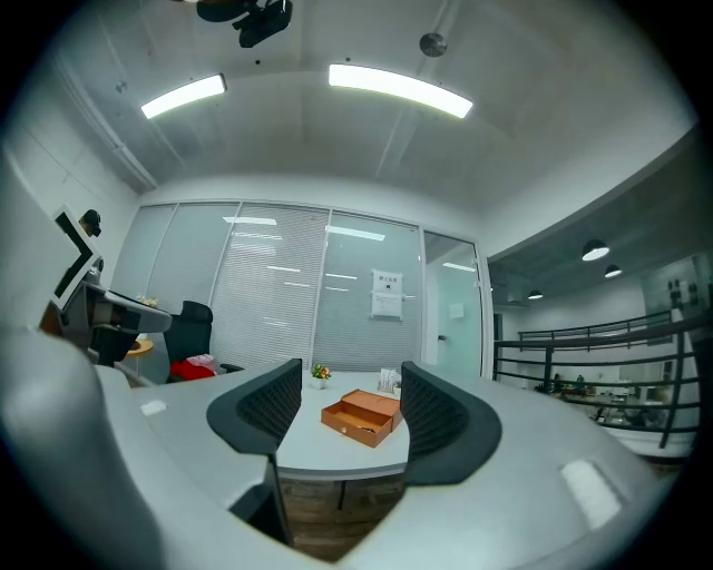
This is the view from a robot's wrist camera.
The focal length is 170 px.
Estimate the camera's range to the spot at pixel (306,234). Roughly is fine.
168 cm
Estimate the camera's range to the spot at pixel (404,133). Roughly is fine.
145 cm
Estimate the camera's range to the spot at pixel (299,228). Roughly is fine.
169 cm
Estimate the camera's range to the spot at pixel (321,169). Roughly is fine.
190 cm
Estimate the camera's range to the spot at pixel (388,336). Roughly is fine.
157 cm
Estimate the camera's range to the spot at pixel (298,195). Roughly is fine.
178 cm
